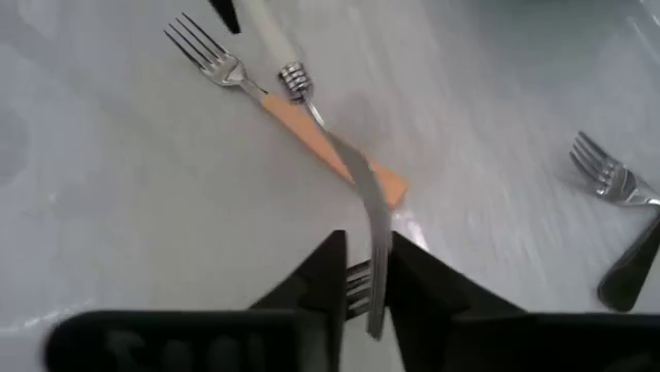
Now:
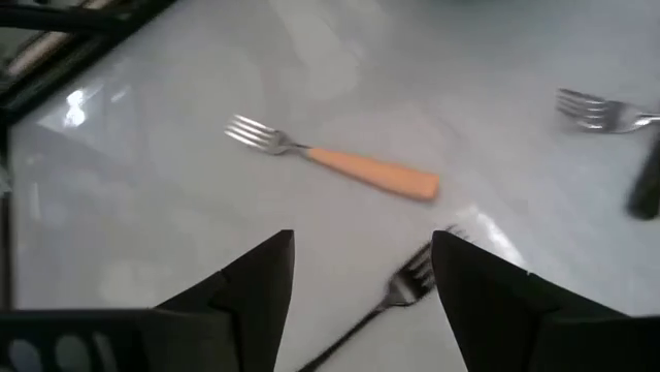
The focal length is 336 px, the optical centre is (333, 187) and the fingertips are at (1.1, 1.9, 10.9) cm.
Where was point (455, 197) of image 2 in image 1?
[419, 214]
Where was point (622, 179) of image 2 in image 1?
[603, 258]
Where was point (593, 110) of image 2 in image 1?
[605, 172]
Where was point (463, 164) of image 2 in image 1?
[441, 179]
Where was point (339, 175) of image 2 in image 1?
[292, 138]
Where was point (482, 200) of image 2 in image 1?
[446, 228]
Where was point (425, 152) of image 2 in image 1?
[402, 149]
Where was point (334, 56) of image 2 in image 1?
out of view
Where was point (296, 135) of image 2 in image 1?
[252, 70]
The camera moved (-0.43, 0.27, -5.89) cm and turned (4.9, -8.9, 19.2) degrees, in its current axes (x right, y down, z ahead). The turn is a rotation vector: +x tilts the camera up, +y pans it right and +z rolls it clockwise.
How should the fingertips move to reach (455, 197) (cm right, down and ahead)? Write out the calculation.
In image 1: (419, 214)
Lens distortion: small
Corrected for the turn = (419, 214) rotated by (-4.9, 8.9, -19.2) degrees = (487, 204)
Disparity in x = 487 - 455 = 32 px
Pixels from centre = 487 - 333 = 154 px
Depth = (focal length * move right - pixels from centre * move ahead) / disparity = (336 * (-0.43) - 154 * (-5.89)) / 32 = (-144.48 - (-907.06)) / 32 = 762.58 / 32 = 23.8 cm
Right of the camera = (x - centre x) * depth / focal length = (455 - 333) * 23.8 / 336 = 8.6 cm
Down from the camera = (y - centre y) * depth / focal length = (197 - 187) * 23.8 / 336 = 0.7 cm
Offset = (right, down, depth) - fingertips = (8.6, 0.7, 23.8) - (1.1, 1.9, 10.9) = (7.5, -1.2, 12.9) cm
Between the fingers? no
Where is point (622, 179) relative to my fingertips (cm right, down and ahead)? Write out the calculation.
In image 1: (603, 258)
Lens distortion: small
Corrected for the turn = (603, 258) rotated by (-4.9, 8.9, -19.2) degrees = (721, 182)
Disparity in x = 721 - 622 = 99 px
Pixels from centre = 721 - 333 = 388 px
Depth = (focal length * move right - pixels from centre * move ahead) / disparity = (336 * (-0.43) - 388 * (-5.89)) / 99 = (-144.48 - (-2285.32)) / 99 = 2140.84 / 99 = 21.6 cm
Right of the camera: about 18.8 cm
Down from the camera: about -0.5 cm
Offset = (right, down, depth) - fingertips = (18.8, -0.5, 21.6) - (1.1, 1.9, 10.9) = (17.7, -2.4, 10.7) cm
Between the fingers? no
